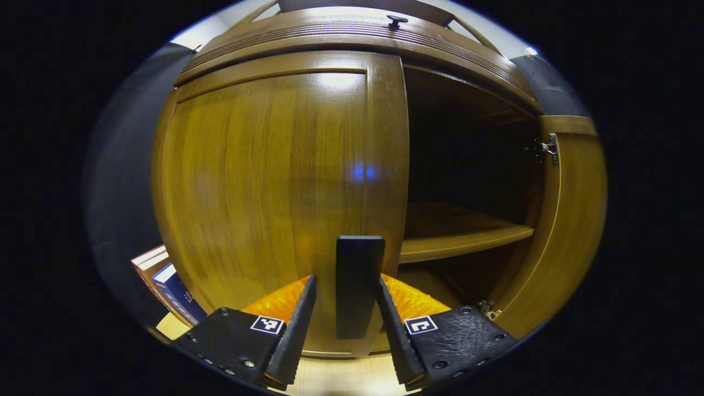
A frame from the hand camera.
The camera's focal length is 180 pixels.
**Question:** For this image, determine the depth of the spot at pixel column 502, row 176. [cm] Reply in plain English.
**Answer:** The spot at pixel column 502, row 176 sits about 26.6 centimetres away.

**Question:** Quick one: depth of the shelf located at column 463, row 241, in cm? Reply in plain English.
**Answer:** I'd say 16.8 centimetres.

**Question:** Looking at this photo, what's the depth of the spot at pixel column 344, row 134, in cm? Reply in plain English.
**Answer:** Somewhere near 12.2 centimetres.

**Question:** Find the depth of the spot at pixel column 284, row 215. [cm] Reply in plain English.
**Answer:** Maybe 13.0 centimetres.

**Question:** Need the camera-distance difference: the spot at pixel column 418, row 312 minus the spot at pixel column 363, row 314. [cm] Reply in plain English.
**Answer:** Approximately -5.7 centimetres.

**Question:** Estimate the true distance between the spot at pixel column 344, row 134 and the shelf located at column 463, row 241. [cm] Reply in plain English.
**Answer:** Straight line: 17.9 centimetres.

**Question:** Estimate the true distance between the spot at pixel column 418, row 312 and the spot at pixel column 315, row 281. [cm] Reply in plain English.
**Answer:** Around 9.6 centimetres.

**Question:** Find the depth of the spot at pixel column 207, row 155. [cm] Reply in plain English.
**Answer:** About 11.1 centimetres.

